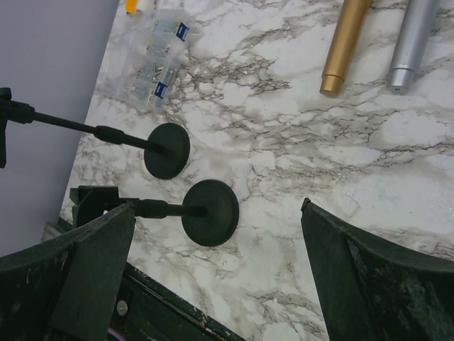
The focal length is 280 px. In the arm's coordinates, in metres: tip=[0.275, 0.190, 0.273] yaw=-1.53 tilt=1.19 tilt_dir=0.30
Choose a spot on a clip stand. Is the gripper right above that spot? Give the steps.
Clip stand: at (208, 212)
Where the gripper would land: (332, 225)
Error right in the image ≈ -0.184 m
Error up in the image ≈ 0.027 m
Image right, in the arm's axes = (cos(yaw), sin(yaw)) = (cos(-1.53), sin(-1.53)) = (0.041, -0.999)
Image up, in the arm's axes = (-sin(yaw), cos(yaw)) = (0.999, 0.041)
Move = error right * image right + error up * image up = -0.184 * (0.041, -0.999) + 0.027 * (0.999, 0.041) = (0.019, 0.185) m
Goal = tip + move = (0.275, 0.190) + (0.019, 0.185) = (0.294, 0.375) m
Length of the move = sqrt(0.019^2 + 0.185^2) = 0.186 m
Lined up (within 0.02 m)? 0.186 >= 0.02, so no
